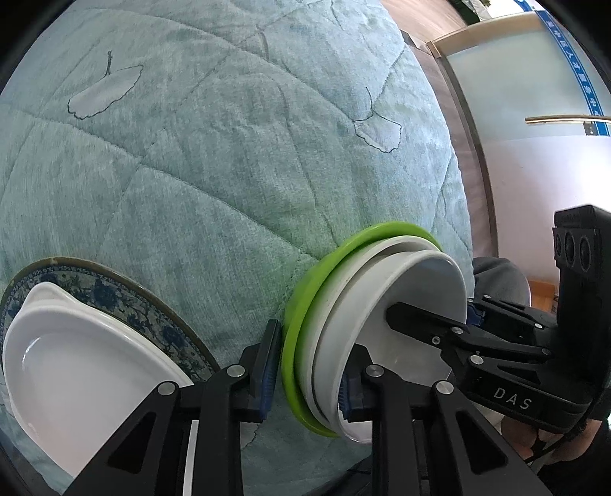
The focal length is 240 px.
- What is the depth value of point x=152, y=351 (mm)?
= 82
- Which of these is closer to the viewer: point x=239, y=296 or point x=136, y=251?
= point x=136, y=251
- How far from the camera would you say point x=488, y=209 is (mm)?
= 1384
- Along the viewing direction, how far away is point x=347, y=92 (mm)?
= 142
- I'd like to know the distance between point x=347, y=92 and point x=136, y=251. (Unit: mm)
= 177
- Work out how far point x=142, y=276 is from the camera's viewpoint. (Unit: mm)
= 99
